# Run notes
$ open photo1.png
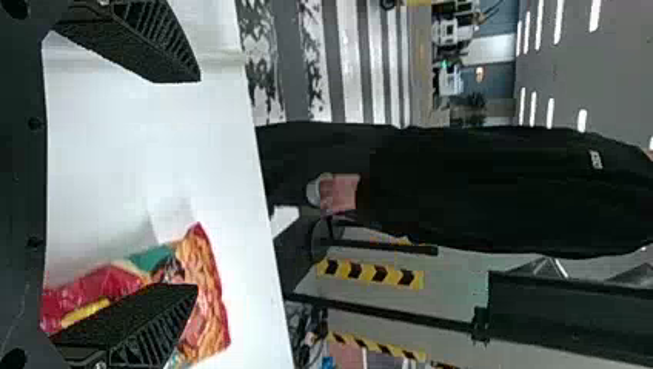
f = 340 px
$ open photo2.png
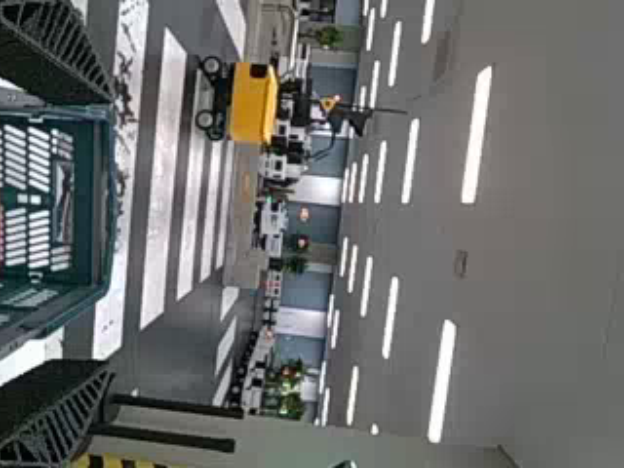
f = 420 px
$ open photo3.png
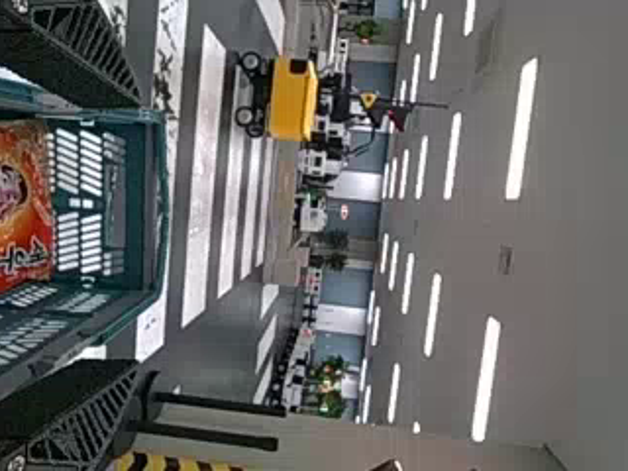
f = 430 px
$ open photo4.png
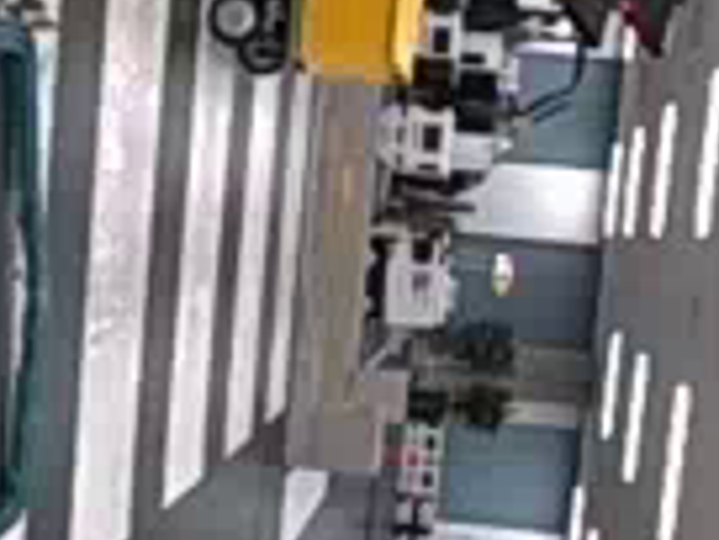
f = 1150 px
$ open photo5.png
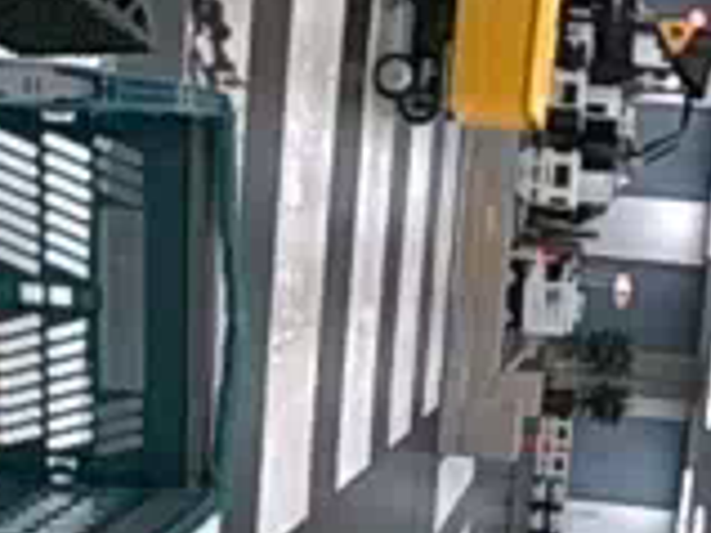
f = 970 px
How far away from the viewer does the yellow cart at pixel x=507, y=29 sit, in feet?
13.5
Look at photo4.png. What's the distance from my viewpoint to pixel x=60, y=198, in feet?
9.6
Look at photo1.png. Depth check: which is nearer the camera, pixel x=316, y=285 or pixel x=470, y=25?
pixel x=316, y=285
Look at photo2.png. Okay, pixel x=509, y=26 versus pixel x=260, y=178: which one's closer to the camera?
pixel x=509, y=26
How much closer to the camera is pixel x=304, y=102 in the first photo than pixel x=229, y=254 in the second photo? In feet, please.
14.4
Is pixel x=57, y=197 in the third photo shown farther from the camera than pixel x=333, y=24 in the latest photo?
nope
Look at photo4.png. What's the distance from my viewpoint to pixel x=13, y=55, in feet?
1.5
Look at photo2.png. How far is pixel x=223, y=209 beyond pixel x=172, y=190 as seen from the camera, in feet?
7.8
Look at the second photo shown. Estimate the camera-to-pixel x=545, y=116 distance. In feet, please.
10.0
